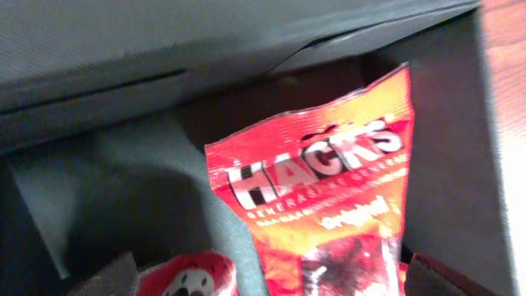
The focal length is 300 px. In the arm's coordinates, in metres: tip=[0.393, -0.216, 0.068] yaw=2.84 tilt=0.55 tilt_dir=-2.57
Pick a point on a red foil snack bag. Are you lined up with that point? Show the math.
Red foil snack bag: at (307, 172)
Spot straight below the gripper: (217, 218)
Offset right in the picture ≈ 0.034 m
Offset up in the picture ≈ 0.028 m
Picture right, in the arm's axes = (cos(yaw), sin(yaw)) = (cos(2.84), sin(2.84)) = (-0.955, 0.297)
Picture up, in the arm's axes = (-sin(yaw), cos(yaw)) = (-0.297, -0.955)
Move = offset right × picture right + offset up × picture up = 0.034 × (-0.955, 0.297) + 0.028 × (-0.297, -0.955) = (-0.041, -0.017) m
New position = tip + move = (0.393, -0.216) + (-0.041, -0.017) = (0.352, -0.233) m
Length of the move = √((-0.041)² + (-0.017)²) = 0.044 m
Lined up (within 0.02 m)? 0.044 ≥ 0.02, so no
